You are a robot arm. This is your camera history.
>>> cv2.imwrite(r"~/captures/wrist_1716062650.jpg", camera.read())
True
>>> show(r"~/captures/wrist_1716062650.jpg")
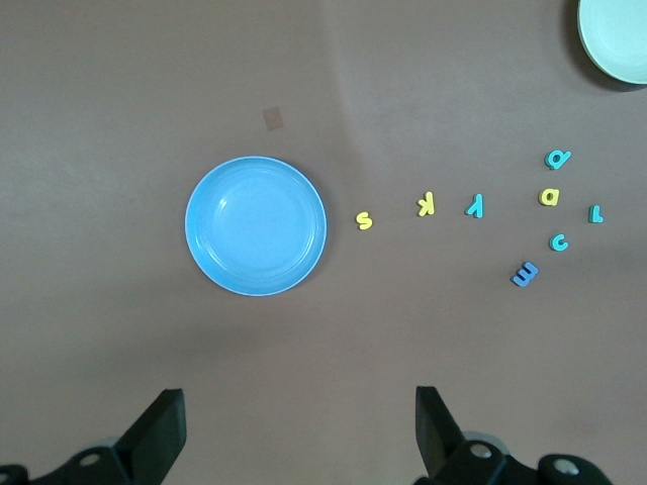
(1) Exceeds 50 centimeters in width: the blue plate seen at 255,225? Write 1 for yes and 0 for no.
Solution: 0
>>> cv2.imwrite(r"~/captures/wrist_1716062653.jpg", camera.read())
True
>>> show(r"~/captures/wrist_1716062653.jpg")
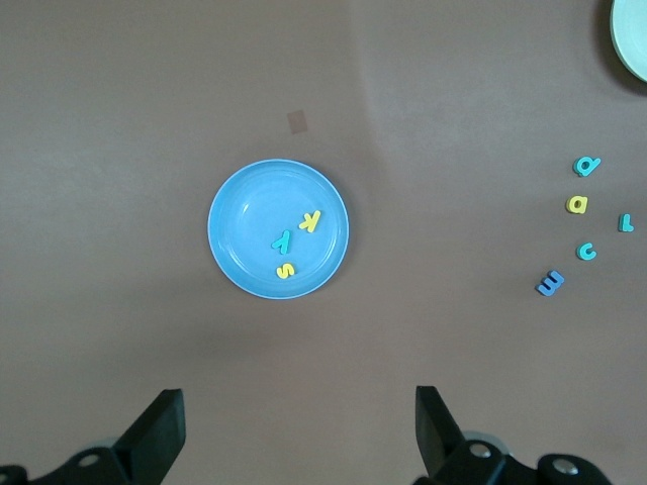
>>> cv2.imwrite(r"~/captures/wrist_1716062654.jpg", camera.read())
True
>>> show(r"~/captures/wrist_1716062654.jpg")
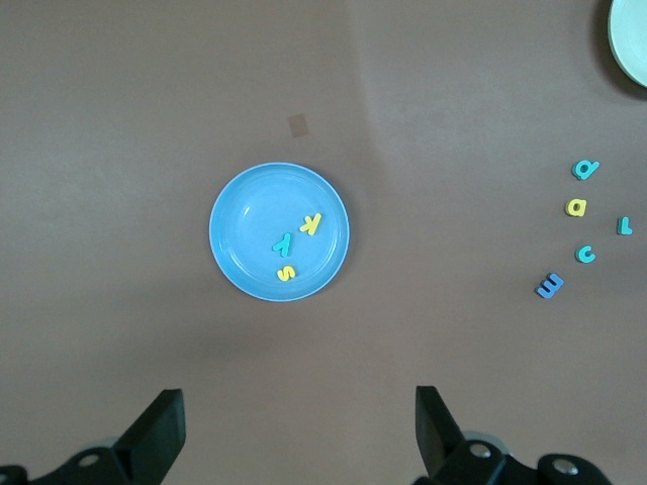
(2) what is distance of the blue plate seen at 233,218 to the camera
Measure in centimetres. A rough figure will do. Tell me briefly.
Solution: I'd say 57 centimeters.
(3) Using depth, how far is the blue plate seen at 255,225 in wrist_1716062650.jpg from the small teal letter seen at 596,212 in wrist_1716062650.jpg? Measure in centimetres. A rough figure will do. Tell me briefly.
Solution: Around 51 centimeters, point to point.
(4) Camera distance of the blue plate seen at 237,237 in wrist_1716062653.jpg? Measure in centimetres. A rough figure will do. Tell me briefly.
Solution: The blue plate seen at 237,237 in wrist_1716062653.jpg sits about 57 centimeters away.
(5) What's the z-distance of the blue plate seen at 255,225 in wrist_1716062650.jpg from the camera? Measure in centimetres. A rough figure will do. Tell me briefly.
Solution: Depth: 57 centimeters.
